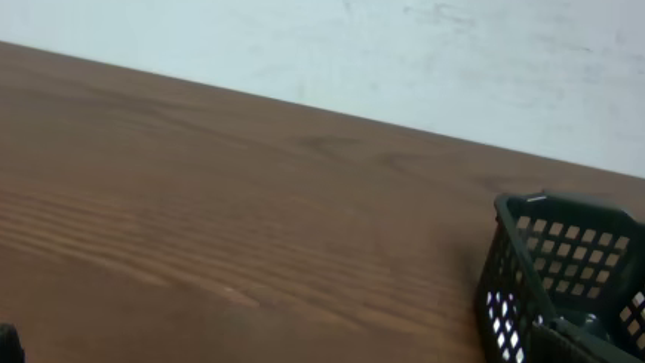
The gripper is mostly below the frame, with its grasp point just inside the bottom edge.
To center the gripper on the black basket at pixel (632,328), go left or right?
Right.

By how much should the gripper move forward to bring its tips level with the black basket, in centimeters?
18.3 cm.

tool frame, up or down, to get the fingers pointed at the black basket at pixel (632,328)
Down.

